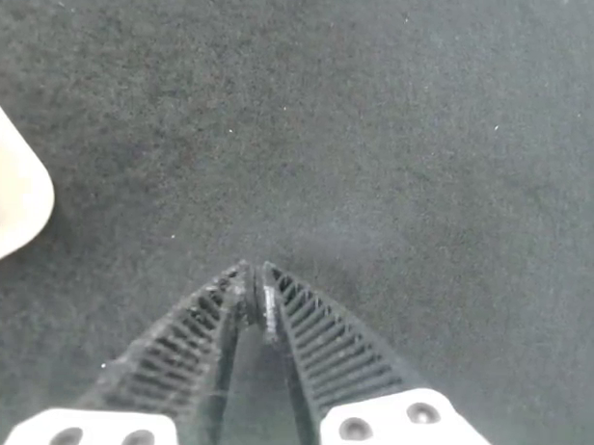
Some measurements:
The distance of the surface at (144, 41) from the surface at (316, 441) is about 14.3 cm.
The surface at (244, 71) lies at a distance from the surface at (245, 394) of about 11.6 cm.
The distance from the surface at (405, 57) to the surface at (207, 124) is 8.9 cm.
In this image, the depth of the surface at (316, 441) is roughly 7.9 cm.
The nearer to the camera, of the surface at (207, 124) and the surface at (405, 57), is the surface at (207, 124).
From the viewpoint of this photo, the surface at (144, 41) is 15.7 cm away.
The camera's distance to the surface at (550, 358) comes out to 17.8 cm.
